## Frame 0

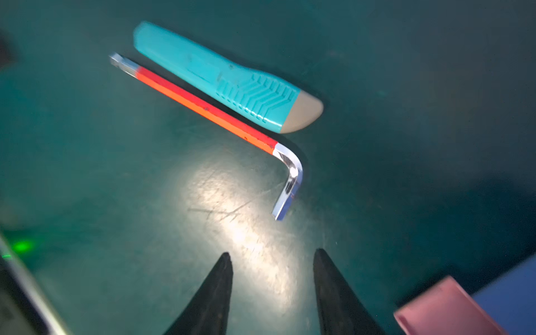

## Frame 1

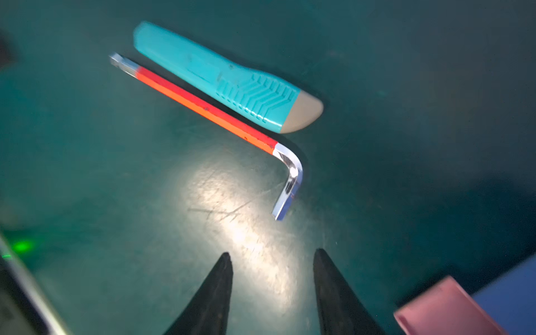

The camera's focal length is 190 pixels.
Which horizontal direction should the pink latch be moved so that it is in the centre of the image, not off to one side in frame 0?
left

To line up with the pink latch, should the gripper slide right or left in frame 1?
right

